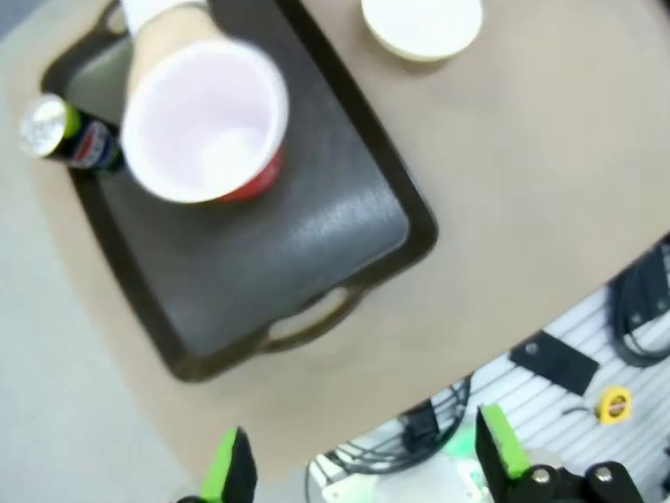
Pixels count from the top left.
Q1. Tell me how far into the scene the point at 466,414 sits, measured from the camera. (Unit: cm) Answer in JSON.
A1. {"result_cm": 56.3}

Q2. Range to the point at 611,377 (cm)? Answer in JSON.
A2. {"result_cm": 56.1}

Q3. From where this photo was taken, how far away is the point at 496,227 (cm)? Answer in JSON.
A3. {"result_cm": 40.5}

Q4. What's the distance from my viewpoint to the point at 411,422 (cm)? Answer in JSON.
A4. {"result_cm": 52.0}

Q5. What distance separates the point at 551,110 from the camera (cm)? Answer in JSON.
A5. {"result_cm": 39.3}

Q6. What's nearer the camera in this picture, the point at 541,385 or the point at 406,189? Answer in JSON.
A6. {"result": "point at 406,189"}

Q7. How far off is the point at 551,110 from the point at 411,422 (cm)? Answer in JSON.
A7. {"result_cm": 42.4}

